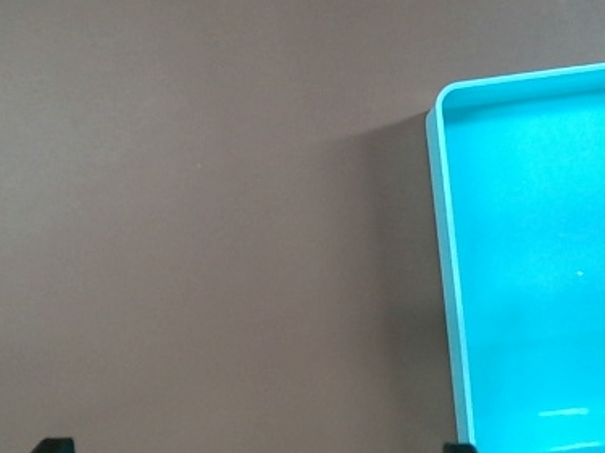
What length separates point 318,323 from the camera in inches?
20.46

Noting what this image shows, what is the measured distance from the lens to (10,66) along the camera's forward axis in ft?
1.659

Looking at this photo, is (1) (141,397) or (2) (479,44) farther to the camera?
(1) (141,397)

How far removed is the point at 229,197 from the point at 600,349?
1.090ft

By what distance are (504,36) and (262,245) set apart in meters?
0.256

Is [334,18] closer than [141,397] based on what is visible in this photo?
Yes

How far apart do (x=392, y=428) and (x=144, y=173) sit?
0.976 ft

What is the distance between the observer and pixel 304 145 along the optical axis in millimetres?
505

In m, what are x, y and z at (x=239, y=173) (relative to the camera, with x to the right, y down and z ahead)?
(-0.051, -0.043, 0.509)

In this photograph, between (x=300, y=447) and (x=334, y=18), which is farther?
(x=300, y=447)

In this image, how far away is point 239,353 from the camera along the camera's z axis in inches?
20.65

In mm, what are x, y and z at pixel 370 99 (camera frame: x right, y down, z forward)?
(54, -102, 500)

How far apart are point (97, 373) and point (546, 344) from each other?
0.378 meters

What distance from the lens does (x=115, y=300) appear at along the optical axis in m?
0.523

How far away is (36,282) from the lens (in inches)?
20.61

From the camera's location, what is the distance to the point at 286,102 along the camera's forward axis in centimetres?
50.2

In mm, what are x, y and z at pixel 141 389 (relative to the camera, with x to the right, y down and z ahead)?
(-137, 139, 530)

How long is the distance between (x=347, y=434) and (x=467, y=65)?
321mm

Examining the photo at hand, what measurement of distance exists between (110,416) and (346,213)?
266 mm

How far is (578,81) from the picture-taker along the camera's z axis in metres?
0.441

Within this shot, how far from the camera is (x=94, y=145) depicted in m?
0.510
